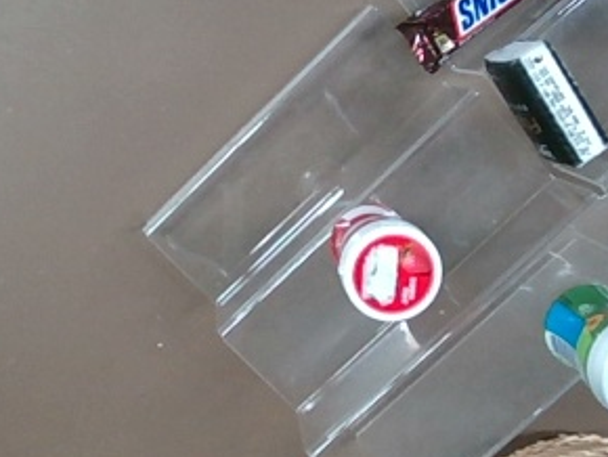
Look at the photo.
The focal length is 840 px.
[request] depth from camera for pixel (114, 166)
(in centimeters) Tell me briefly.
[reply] Measured from the camera, pixel (114, 166) is 58.5cm away.
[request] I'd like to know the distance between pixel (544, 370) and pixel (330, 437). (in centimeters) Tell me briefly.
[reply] The real-world distance between pixel (544, 370) and pixel (330, 437) is approximately 14.1cm.
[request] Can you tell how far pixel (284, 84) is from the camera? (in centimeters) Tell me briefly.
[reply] Pixel (284, 84) has a depth from the camera of 58.4cm.
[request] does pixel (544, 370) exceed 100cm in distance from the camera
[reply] no
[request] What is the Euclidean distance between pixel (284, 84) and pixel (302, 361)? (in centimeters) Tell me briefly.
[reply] Between pixel (284, 84) and pixel (302, 361), the distance is 19.8cm.
